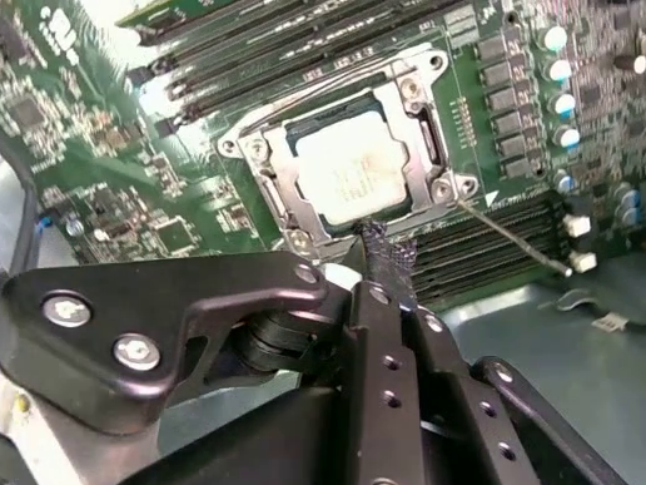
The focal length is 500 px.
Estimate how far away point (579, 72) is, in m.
0.202
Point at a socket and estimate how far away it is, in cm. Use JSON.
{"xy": [263, 173], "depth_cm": 22.0}
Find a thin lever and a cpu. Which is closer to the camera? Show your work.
Thin lever: pixel (516, 236), depth ~ 23.9 cm
Cpu: pixel (347, 168), depth ~ 21.5 cm
Compare the depths: 21.5 < 23.9
Closer to the camera: cpu
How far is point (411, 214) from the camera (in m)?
0.229
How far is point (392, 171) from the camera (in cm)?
21.7
